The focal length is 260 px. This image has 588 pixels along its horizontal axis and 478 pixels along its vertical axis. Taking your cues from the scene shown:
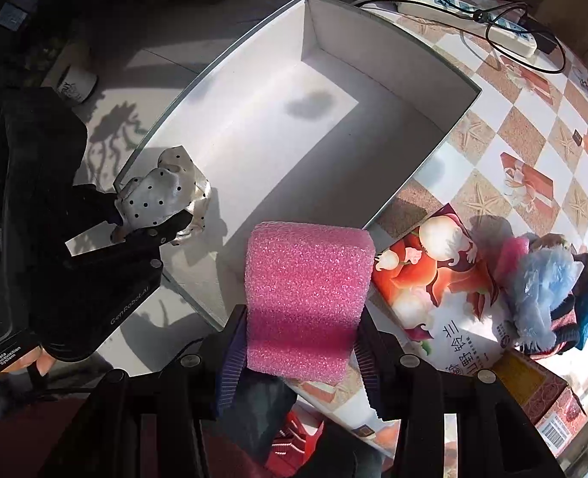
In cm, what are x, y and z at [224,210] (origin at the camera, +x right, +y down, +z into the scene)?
(-7.9, -3.3, 29.6)

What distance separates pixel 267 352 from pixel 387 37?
0.273 m

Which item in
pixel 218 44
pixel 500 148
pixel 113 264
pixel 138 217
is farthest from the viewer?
pixel 218 44

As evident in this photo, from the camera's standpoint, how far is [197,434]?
0.051 meters

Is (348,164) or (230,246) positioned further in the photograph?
(230,246)

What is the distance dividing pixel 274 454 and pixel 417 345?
1.833 feet

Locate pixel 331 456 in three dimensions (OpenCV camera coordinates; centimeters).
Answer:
(5.6, 34.4, 31.1)

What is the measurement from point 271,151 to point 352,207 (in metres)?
0.110

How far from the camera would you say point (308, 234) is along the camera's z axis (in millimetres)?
99

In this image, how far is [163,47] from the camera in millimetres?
1077

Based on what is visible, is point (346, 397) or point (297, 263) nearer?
point (297, 263)

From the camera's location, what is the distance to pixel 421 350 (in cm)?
18.7

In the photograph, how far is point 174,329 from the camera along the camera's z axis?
961mm

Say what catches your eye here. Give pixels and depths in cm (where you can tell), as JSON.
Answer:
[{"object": "printed carton lid", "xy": [440, 276], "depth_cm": 18.5}, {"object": "worktop", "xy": [556, 130]}, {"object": "pink foam block", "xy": [307, 288], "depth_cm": 9.7}, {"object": "power strip", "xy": [470, 18]}]

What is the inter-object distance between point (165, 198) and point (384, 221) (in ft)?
0.678

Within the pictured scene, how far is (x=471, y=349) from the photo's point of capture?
17.4 cm

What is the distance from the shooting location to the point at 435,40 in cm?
24.9

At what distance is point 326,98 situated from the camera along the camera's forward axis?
0.277 meters
